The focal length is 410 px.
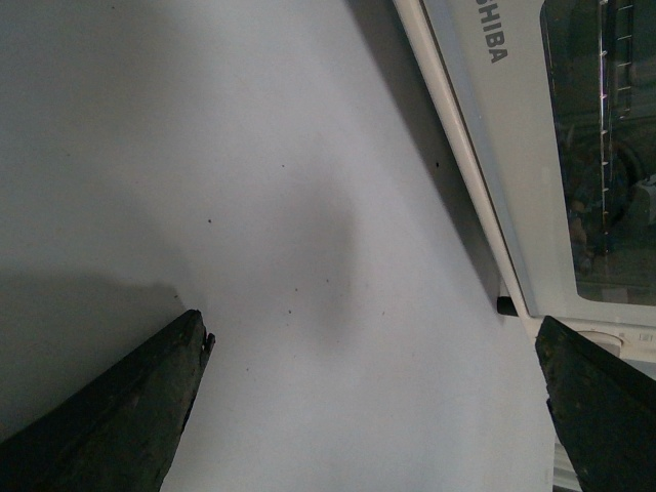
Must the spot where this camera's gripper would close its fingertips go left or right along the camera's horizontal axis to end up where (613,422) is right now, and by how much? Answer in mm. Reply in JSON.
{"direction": "right", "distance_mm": 42}

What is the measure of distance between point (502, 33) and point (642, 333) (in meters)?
0.247

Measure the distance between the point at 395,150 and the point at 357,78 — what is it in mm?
44

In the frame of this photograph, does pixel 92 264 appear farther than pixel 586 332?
No

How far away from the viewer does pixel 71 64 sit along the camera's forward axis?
0.078 metres

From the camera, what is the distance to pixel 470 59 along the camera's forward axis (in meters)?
0.158

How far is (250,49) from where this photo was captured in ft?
0.384

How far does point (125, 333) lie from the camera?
87 millimetres

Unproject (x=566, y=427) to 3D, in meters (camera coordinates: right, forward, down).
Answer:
(0.052, 0.087, 0.038)

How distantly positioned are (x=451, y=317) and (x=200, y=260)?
0.213 meters

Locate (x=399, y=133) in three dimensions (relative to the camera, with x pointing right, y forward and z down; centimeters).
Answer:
(3.6, 20.5, -5.9)

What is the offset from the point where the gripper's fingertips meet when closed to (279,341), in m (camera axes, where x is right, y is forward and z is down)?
(-0.025, 0.027, 0.010)

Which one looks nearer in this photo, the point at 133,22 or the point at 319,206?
the point at 133,22

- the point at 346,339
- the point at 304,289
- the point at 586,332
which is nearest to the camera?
the point at 304,289

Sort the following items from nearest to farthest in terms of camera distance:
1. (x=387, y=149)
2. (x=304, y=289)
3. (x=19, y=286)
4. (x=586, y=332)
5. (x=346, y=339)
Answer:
(x=19, y=286)
(x=304, y=289)
(x=346, y=339)
(x=387, y=149)
(x=586, y=332)

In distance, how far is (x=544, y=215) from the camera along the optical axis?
0.727 ft

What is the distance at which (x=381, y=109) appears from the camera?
189mm

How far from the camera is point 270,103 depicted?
0.407 feet

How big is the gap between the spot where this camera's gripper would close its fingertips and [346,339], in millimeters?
64

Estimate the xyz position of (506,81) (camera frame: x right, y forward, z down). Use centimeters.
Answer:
(7.1, 16.1, -6.8)

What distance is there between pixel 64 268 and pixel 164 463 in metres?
0.044

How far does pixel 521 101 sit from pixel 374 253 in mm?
87

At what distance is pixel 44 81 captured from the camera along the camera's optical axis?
0.075 m

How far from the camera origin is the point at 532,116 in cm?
17.1

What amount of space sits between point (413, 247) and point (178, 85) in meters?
0.152

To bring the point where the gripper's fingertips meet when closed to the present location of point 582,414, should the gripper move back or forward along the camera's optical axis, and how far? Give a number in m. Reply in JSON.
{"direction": "back", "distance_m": 0.019}
